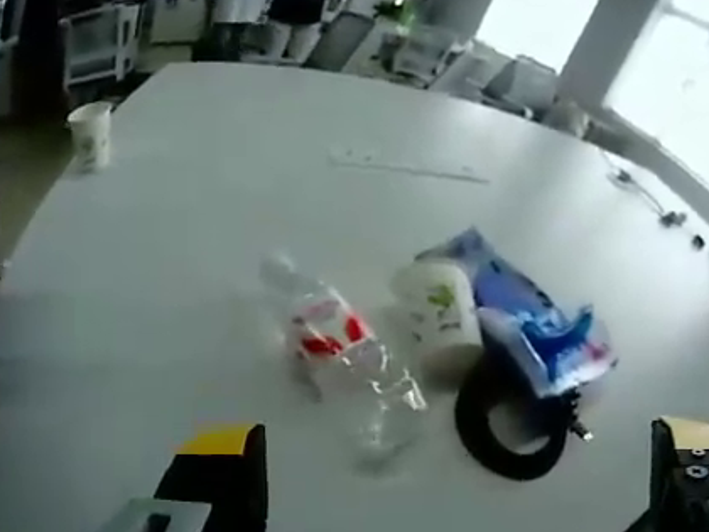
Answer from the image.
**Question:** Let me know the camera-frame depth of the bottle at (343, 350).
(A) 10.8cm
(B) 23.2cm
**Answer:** B

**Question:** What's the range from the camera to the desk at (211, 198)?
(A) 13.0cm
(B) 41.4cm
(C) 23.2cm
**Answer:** B

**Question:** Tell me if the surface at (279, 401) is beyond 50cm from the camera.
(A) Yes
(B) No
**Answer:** B

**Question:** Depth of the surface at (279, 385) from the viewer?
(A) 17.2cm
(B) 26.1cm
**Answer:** B

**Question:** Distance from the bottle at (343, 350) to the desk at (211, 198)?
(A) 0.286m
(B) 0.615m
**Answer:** A

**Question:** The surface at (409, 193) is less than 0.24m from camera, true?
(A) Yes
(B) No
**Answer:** B

